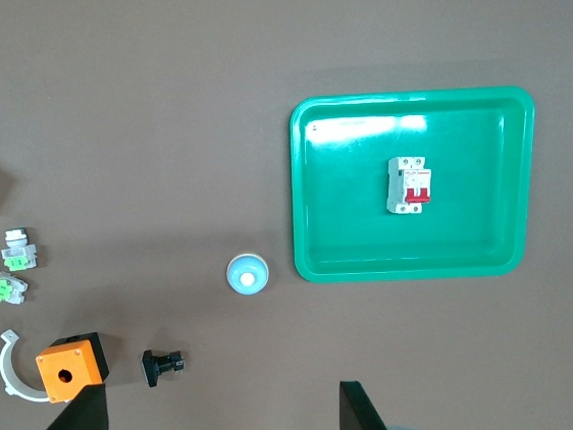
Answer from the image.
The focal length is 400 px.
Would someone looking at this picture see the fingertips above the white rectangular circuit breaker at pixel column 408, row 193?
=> no
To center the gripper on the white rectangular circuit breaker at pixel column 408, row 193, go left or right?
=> right
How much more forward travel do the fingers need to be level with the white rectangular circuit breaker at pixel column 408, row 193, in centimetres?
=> 36.7 cm
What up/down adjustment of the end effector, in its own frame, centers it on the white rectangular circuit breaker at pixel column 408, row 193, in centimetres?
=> up: 8.8 cm
